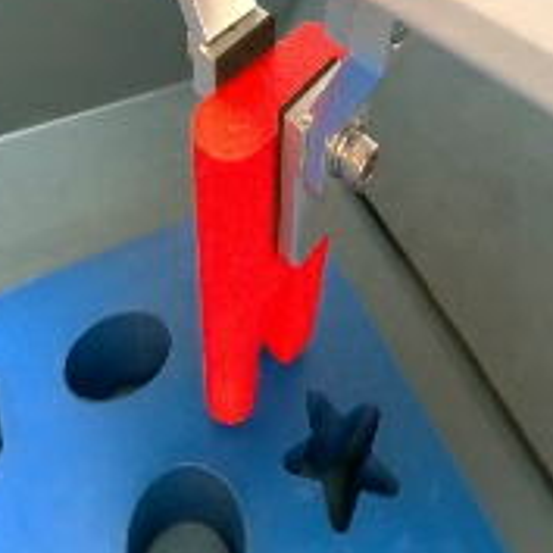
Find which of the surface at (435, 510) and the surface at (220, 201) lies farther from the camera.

It's the surface at (435, 510).

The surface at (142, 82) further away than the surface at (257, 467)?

yep

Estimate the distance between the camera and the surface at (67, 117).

It's roughly 13.4 in from the lens.

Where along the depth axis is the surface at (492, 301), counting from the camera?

Looks like 11.0 in.

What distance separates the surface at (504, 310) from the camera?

10.8 in from the camera.

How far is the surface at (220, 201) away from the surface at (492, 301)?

Straight line: 8.1 in.

